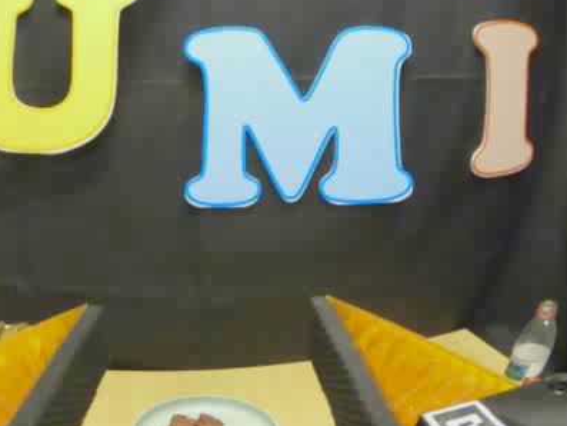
In this image, the depth of point (426, 19) is roughly 712 mm.
In this image, the depth of the small bottle at (533, 340) is roughly 611 mm.
In this image, the depth of point (393, 52) is roughly 717 mm.
In this image, the depth of point (404, 20) is roughly 713 mm.
In this image, the depth of point (320, 295) is roughly 824 mm.
In this image, the depth of point (149, 179) is roughly 712 mm.
A string stretched from point (320, 295) to the small bottle at (533, 340) would measure 392 mm.
The Euclidean distance from point (404, 20) to point (149, 179) measures 537 mm.
